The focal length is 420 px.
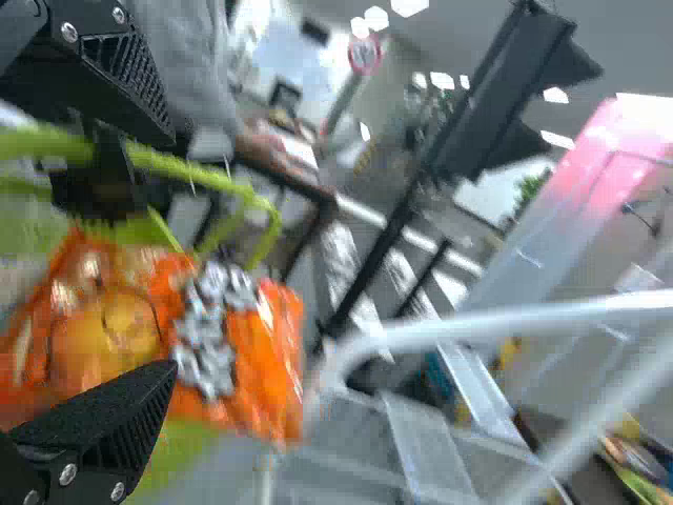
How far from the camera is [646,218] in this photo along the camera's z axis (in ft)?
5.164

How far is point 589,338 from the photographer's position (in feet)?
5.066

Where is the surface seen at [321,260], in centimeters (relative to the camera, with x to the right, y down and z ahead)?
(-15.8, 8.2, 329.6)

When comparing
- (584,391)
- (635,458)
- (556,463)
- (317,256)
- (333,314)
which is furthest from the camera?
(317,256)

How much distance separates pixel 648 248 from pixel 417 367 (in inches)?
54.74

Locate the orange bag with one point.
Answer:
[226,337]

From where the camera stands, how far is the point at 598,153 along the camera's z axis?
6.099 ft

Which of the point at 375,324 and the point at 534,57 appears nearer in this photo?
the point at 534,57

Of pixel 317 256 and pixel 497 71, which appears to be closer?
pixel 497 71

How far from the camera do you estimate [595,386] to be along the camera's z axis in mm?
1456

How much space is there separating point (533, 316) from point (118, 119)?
30.1 cm

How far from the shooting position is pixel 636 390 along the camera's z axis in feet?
1.165

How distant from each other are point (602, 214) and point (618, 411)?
1715 millimetres

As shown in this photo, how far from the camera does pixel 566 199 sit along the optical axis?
181.6 centimetres

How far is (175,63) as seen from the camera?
1115 mm

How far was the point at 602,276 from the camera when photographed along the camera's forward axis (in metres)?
1.685

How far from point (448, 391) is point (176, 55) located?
2016mm

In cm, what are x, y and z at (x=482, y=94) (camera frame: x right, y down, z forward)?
(55.9, -62.1, 163.7)
